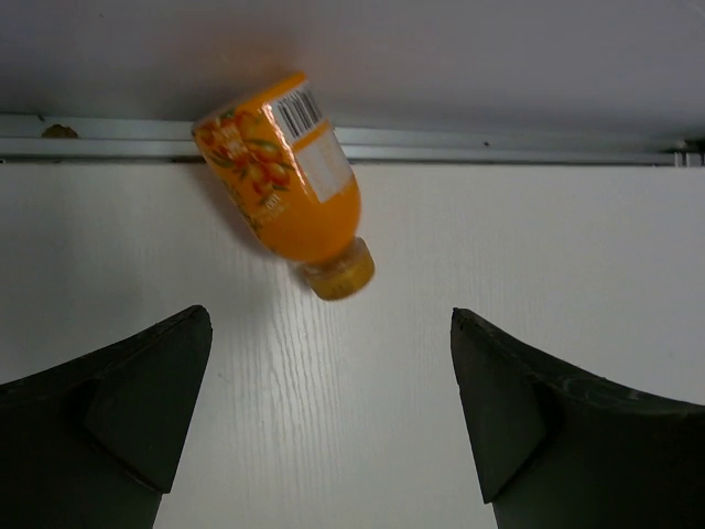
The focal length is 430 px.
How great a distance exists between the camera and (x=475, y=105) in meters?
0.291

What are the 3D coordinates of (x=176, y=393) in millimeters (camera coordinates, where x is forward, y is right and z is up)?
(121, -47, -35)

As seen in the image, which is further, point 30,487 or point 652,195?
point 652,195

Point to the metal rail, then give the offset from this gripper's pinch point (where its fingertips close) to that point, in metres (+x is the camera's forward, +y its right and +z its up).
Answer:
(496, 149), offset (0.180, 0.122, 0.108)

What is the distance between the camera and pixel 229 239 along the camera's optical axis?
0.253m

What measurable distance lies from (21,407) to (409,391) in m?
0.260

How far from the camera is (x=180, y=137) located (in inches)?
10.37

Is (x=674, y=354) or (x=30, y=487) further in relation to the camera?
(x=674, y=354)

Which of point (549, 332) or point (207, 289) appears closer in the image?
point (207, 289)

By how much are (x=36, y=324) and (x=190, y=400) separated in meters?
0.143

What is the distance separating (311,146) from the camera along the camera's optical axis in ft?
0.660

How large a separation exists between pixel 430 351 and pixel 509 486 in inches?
8.31

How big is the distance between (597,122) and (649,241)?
12.0cm

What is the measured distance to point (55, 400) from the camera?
0.072 meters

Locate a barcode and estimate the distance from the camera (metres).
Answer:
(295, 110), 0.198 metres

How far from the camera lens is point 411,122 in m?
0.317

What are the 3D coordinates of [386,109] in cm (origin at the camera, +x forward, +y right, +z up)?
(28.6, 2.8, 10.5)

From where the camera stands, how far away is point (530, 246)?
0.333 meters

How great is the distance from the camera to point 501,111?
306 millimetres

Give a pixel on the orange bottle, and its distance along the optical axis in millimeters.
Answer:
[289, 182], 200 millimeters
